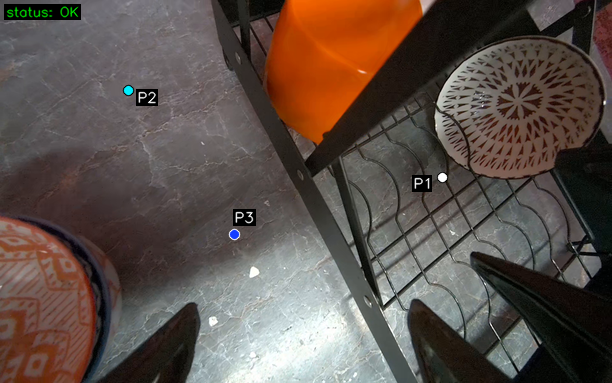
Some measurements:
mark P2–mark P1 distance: 13.0in
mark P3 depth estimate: 7.7in
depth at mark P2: 7.8in
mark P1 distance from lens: 9.7in
